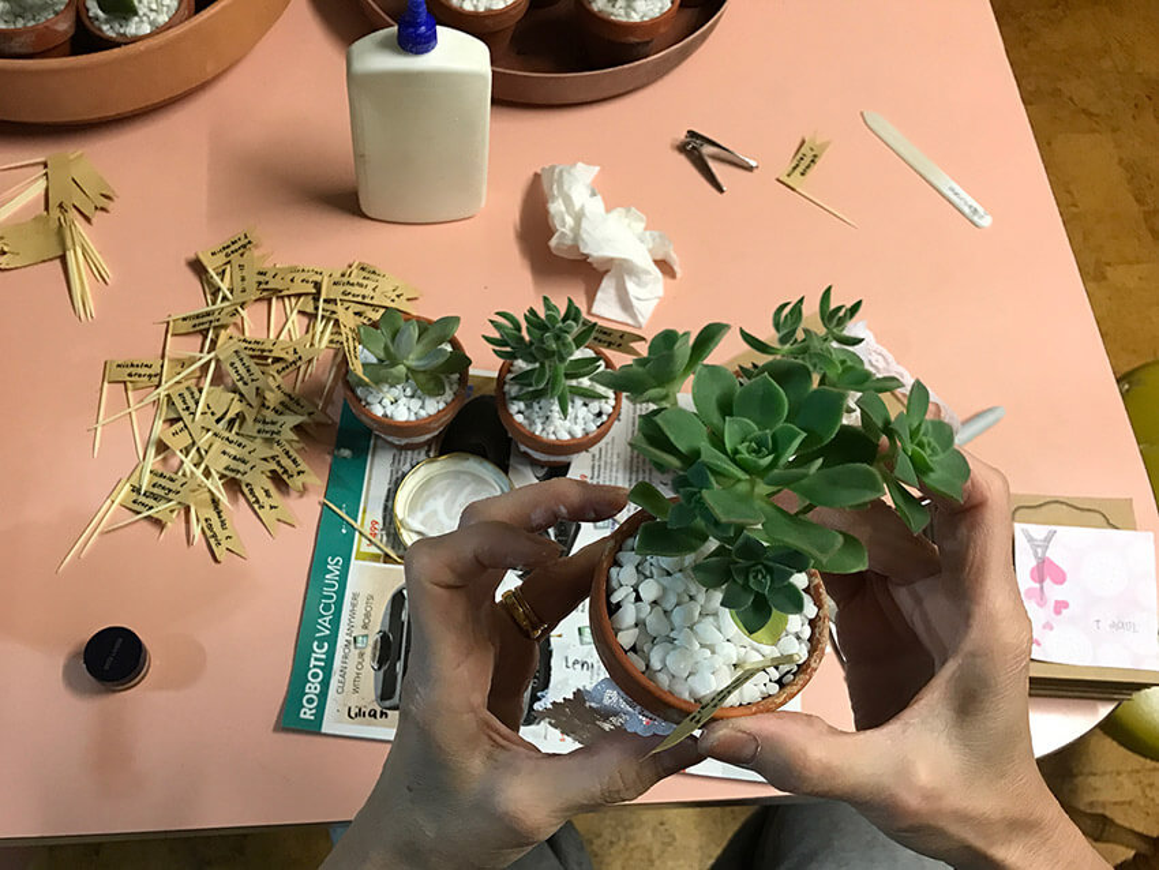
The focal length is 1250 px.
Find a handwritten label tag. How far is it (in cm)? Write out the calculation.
Pixel: (720, 701)
Opposite edges: (649, 754), (799, 656)
Apparent size = √((799 − 649)² + (754 − 656)²) = 179 px
True size ≈ 6.0 cm
Distance from the camera = focal length × true size / apparent size = 1250 × 6.0 / 179 = 41.9 cm
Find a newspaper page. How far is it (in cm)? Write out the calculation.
Pixel: (379, 615)
Opposite edges: (306, 611), (796, 705)
Apparent size = √((796 − 306)² + (705 − 611)²) = 499 px
True size ≈ 23.0 cm
Distance from the camera = focal length × true size / apparent size = 1250 × 23.0 / 499 = 57.6 cm
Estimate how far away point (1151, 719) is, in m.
0.665
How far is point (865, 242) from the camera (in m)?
0.680
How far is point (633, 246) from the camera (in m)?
0.647
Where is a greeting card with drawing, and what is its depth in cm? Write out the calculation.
Pixel: (1088, 595)
Opposite edges: (1024, 522), (1155, 667)
Apparent size = √((1155 − 1024)² + (667 − 522)²) = 195 px
True size ≈ 9.2 cm
Distance from the camera = focal length × true size / apparent size = 1250 × 9.2 / 195 = 59.0 cm
